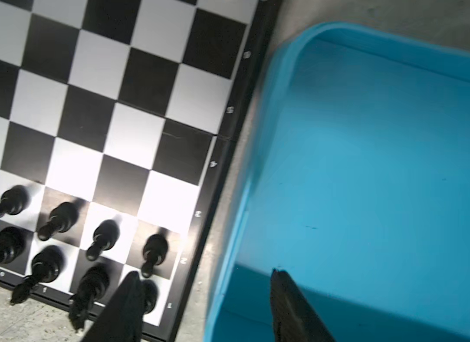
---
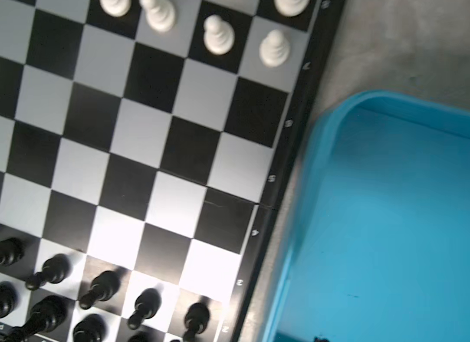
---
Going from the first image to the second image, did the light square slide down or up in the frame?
Down.

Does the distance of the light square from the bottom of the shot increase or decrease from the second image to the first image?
Increase.

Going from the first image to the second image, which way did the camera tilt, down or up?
Up.

